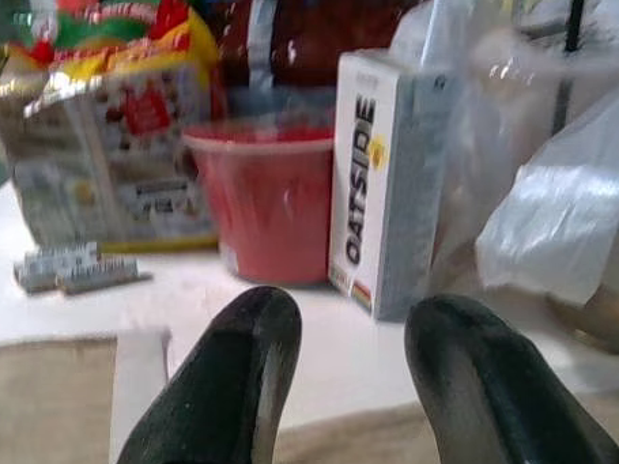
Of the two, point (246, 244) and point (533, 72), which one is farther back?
Point (246, 244)
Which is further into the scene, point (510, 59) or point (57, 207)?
Point (57, 207)
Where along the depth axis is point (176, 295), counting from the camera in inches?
12.1 in
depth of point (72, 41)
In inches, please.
16.4 in
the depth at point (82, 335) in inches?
10.6 in
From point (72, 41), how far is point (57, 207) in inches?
5.5 in
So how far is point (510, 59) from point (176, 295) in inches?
8.2 in
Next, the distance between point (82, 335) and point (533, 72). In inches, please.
9.5 in
